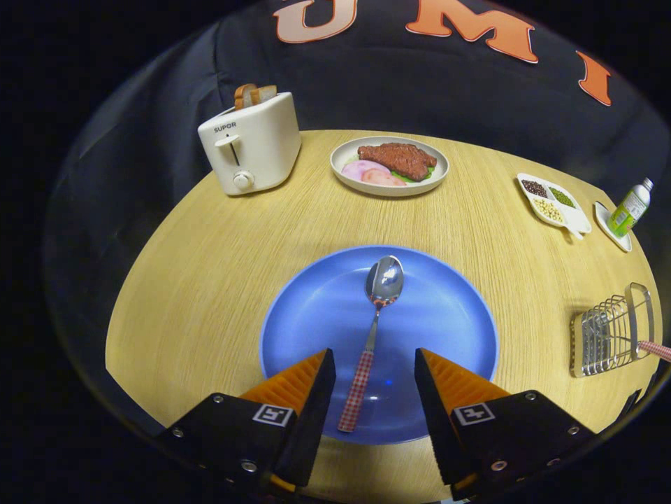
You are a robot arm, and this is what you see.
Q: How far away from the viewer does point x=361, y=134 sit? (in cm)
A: The depth is 51 centimeters.
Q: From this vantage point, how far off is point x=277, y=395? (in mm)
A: Point x=277, y=395 sits about 88 millimeters away.
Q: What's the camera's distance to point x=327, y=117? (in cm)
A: Roughly 60 centimeters from the viewpoint.
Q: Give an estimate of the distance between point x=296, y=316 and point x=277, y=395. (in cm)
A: Somewhere around 12 centimeters.
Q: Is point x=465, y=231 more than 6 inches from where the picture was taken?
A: Yep
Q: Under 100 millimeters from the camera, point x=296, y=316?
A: Nope
